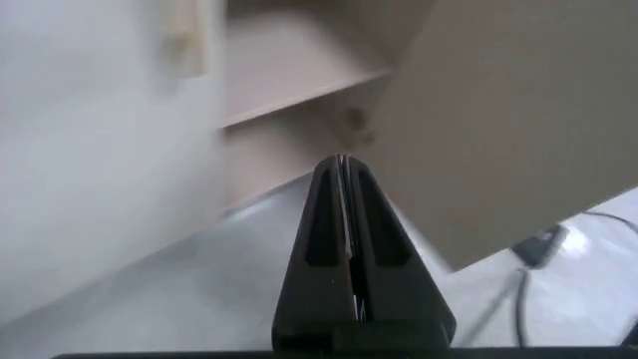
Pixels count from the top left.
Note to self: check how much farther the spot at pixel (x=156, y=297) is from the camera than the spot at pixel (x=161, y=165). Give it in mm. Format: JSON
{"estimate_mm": 226}
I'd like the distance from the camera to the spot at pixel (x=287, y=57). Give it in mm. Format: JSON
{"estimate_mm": 578}
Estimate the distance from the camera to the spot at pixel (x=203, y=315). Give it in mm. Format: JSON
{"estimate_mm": 665}
